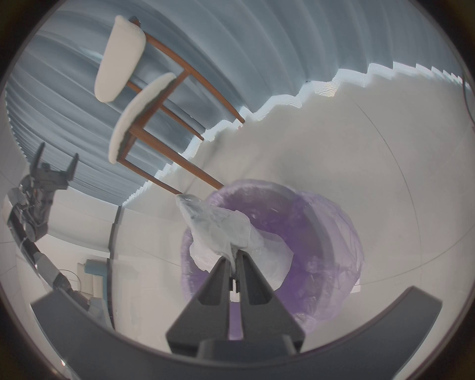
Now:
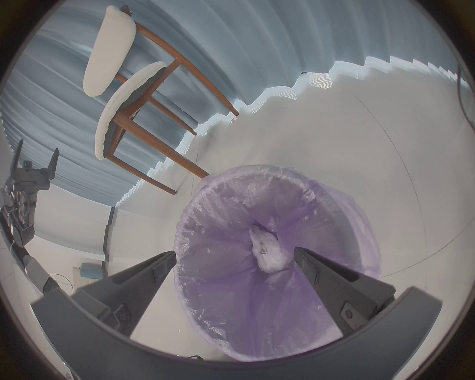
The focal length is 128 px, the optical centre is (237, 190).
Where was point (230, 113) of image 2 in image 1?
[236, 120]
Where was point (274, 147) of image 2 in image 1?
[277, 155]
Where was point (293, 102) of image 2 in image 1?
[297, 111]
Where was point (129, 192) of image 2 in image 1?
[137, 192]
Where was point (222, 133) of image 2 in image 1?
[229, 139]
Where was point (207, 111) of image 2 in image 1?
[214, 118]
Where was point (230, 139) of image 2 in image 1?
[236, 146]
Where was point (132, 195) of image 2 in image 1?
[140, 195]
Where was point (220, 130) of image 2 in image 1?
[227, 136]
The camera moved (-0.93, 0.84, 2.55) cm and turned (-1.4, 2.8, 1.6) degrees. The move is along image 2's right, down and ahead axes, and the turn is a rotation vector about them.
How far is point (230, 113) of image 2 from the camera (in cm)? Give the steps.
Same point in image 1: (236, 120)
Lens distortion: too large to triangulate
Depth ≈ 62.6 cm
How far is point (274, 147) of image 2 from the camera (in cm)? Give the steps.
Same point in image 1: (277, 155)
Lens distortion: small
Corrected for the turn = (277, 155) rotated by (1.4, -2.8, -1.6) degrees = (269, 151)
Shift in x = 269 - 274 = -5 px, too small to triangulate
Depth ≈ 43.0 cm
